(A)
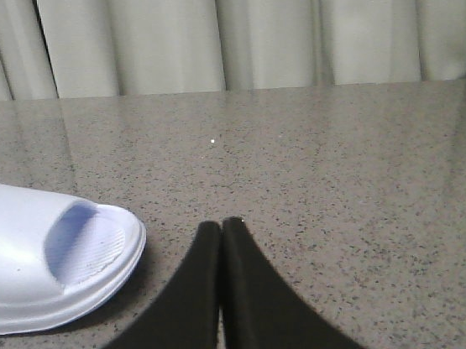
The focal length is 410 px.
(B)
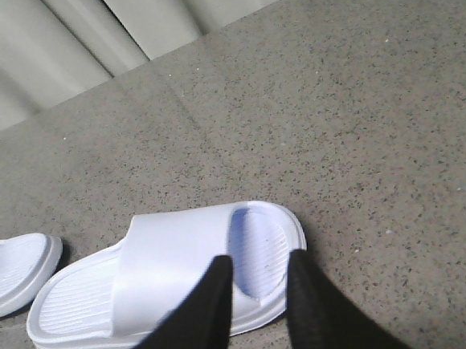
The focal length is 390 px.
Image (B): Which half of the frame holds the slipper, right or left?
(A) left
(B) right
A
